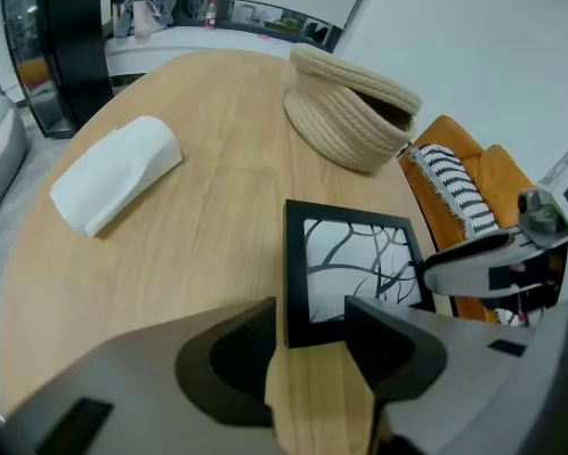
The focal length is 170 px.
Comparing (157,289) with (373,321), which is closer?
(373,321)

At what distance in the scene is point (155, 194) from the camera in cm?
13.2

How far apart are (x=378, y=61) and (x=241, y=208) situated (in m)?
1.420

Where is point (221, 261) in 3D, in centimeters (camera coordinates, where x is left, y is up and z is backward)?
(4.6, -2.5, -12.4)

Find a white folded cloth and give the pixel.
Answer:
(114,170)

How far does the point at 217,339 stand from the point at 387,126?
0.637 ft

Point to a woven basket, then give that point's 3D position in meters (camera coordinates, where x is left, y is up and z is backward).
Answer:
[349,119], at (-0.064, 0.110, -0.146)

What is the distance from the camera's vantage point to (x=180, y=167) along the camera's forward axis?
0.149m

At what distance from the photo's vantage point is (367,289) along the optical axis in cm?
12.9

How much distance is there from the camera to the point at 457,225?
0.495 metres

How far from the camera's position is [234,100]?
0.218 meters

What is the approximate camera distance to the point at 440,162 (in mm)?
589

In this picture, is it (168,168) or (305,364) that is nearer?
(305,364)

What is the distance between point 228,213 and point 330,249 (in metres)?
0.089

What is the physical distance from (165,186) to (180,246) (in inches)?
2.34

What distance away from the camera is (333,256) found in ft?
0.450

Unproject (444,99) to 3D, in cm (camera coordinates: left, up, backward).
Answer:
(-128.6, 104.1, -82.2)

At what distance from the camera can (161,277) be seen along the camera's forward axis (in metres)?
0.109

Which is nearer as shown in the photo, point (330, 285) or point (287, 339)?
point (287, 339)
